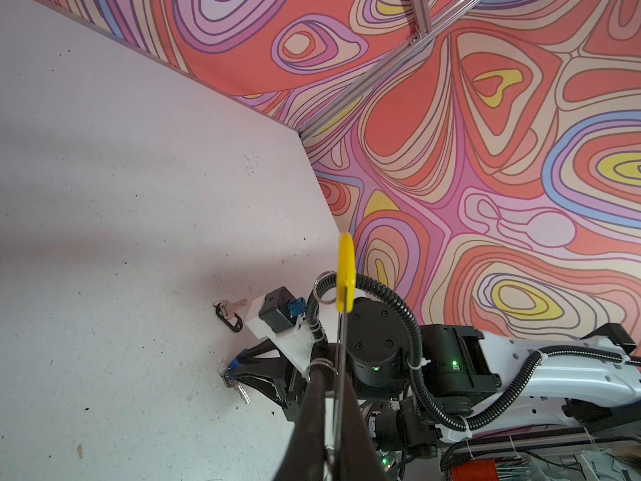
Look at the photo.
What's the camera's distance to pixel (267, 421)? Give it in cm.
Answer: 37.6
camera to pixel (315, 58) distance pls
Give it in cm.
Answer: 68.2
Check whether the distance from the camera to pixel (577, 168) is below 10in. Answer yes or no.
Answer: no
